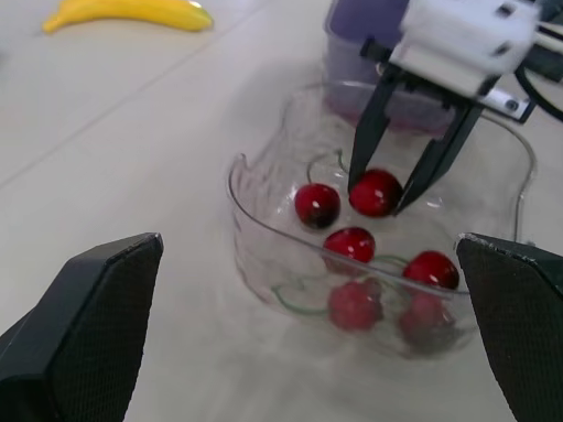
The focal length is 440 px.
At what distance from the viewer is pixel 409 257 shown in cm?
27.5

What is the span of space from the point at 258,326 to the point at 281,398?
4.0 cm

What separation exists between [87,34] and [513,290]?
522 millimetres

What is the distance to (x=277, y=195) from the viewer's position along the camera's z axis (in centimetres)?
29.7

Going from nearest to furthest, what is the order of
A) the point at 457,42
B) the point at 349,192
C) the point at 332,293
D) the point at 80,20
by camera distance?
1. the point at 457,42
2. the point at 332,293
3. the point at 349,192
4. the point at 80,20

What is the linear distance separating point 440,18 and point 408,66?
3.2 cm

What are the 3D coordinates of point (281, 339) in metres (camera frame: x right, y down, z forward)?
(0.000, 0.068, 0.229)

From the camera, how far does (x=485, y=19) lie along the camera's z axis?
163 mm

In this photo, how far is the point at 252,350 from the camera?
0.224m

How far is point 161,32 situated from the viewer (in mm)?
494

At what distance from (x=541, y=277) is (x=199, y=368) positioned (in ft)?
0.589

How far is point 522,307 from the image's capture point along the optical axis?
78mm

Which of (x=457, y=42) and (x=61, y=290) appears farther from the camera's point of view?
(x=457, y=42)

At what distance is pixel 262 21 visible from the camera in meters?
0.534

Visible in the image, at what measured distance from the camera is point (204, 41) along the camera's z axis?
484 millimetres

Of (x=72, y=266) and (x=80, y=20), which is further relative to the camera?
(x=80, y=20)

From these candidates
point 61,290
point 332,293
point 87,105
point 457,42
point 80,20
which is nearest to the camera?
point 61,290

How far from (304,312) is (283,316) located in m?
0.012

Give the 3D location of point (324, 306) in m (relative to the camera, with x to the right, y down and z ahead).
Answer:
(0.023, 0.051, 0.230)

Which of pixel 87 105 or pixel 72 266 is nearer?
pixel 72 266

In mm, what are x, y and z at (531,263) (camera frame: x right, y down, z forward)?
(42, 9, 74)

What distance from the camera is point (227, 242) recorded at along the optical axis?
10.67 inches

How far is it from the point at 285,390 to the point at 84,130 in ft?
0.875
